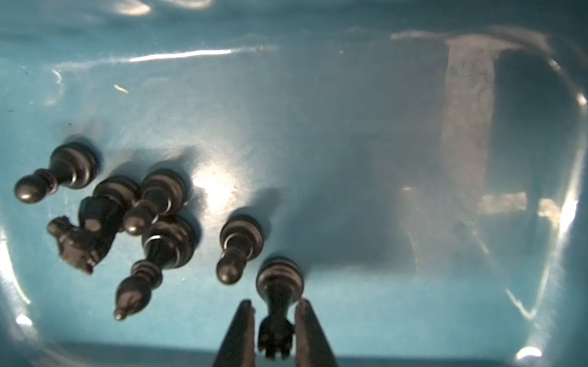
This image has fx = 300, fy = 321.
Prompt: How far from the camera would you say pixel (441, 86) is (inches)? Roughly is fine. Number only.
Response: 4

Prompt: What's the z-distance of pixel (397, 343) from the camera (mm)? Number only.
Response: 132

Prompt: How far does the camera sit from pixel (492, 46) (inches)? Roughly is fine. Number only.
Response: 3

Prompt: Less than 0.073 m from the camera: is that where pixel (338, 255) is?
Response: no

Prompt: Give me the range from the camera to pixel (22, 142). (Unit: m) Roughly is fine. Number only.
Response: 0.10

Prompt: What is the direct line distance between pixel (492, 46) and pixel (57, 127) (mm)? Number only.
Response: 141

